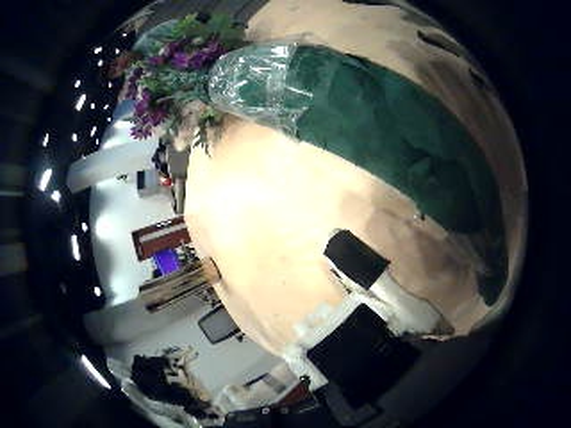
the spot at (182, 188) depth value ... 2452 mm
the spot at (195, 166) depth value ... 336 mm
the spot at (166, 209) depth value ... 3099 mm
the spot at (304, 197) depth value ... 123 mm
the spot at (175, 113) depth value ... 98 mm
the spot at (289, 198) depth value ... 136 mm
